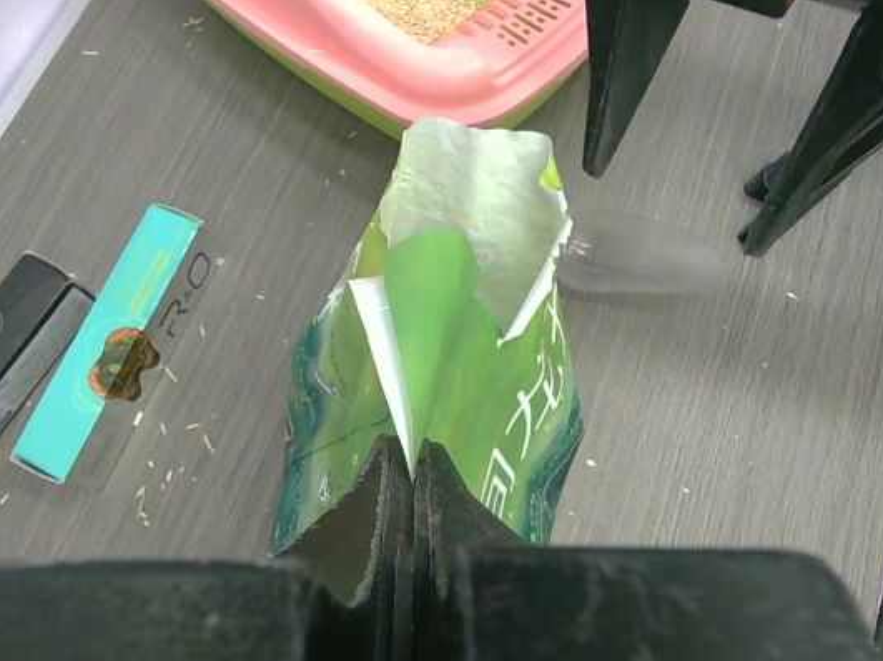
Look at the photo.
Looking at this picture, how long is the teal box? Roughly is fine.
19 cm or so.

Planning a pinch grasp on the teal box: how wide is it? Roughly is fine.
It's about 6 cm across.

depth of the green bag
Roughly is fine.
Around 16 cm.

